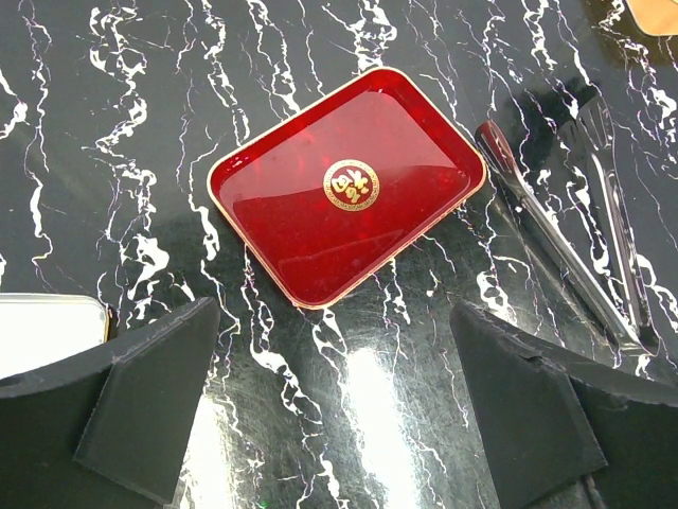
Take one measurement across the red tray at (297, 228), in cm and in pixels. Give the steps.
True span ≈ 16.9 cm
Opposite edges: (297, 114), (402, 249)
Span in the image = √((402 - 297)² + (249 - 114)²) = 171 px
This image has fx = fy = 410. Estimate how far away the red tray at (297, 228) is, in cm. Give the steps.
Depth = focal length · true span / span in the image = 410 · 16.9 / 171 = 40.5 cm
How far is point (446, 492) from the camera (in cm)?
34.1
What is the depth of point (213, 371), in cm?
34.4
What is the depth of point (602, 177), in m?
0.451
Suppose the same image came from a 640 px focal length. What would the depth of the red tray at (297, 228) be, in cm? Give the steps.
Depth = focal length · true span / span in the image = 640 · 16.9 / 171 = 63.3 cm
